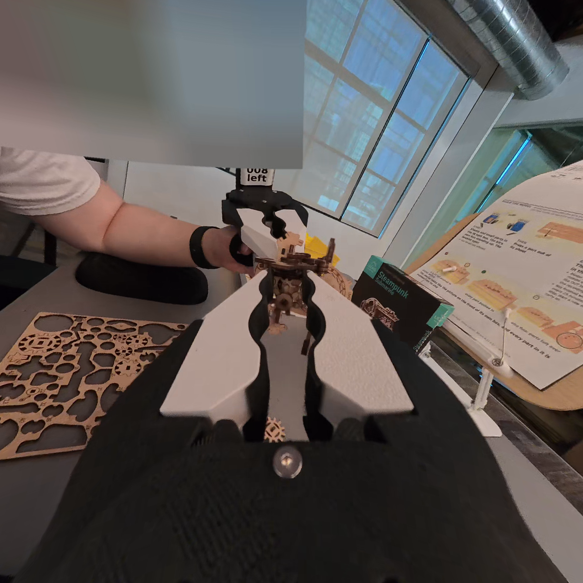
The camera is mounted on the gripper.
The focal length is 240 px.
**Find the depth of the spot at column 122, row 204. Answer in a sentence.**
The depth of the spot at column 122, row 204 is 38.7 centimetres.

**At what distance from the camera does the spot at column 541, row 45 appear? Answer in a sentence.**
The spot at column 541, row 45 has a depth from the camera of 212.3 centimetres.

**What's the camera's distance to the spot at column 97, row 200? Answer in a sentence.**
Looking through the camera, the spot at column 97, row 200 is about 34.9 centimetres away.

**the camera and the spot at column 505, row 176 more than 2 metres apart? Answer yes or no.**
yes

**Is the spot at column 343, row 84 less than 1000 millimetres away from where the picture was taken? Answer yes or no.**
no

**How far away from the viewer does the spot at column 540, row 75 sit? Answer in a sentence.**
The spot at column 540, row 75 lies at roughly 227.9 centimetres from the camera.

